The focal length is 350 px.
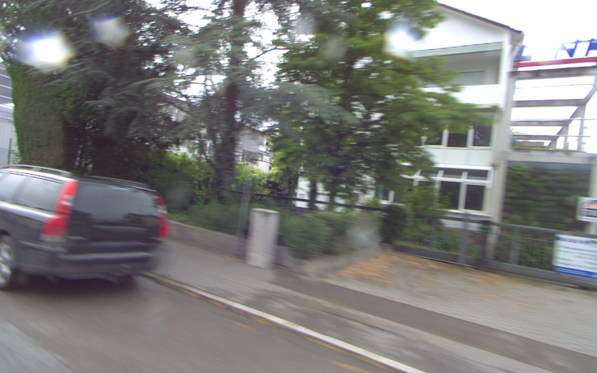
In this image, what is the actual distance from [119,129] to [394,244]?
983cm

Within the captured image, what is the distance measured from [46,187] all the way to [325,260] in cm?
487

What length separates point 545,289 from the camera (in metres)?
8.72

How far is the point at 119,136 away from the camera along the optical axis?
11.5 m

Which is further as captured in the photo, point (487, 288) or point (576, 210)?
point (576, 210)

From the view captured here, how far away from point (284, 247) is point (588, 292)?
26.6 feet

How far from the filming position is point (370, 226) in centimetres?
921

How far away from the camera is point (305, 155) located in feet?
32.3

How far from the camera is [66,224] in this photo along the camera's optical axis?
3777 mm

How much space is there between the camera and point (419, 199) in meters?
14.5

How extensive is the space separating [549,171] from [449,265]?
4.48 meters

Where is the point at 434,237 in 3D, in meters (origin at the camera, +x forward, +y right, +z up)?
(11.11, 4.31, -1.58)

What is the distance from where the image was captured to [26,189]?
412 cm

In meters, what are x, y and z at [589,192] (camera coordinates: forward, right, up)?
(10.80, 8.81, -0.18)

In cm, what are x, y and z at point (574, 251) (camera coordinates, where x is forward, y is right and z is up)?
(942, 733, -166)

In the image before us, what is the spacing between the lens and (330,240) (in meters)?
7.25

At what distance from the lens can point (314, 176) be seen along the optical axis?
8.50 metres

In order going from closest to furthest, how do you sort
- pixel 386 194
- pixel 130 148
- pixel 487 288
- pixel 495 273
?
pixel 487 288, pixel 495 273, pixel 130 148, pixel 386 194

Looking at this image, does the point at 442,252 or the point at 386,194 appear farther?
the point at 386,194

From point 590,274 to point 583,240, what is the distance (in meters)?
0.87

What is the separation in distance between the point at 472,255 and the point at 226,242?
8.39 metres

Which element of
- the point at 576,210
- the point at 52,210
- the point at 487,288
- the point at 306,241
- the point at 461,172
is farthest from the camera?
the point at 461,172

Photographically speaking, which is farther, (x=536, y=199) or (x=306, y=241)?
(x=536, y=199)
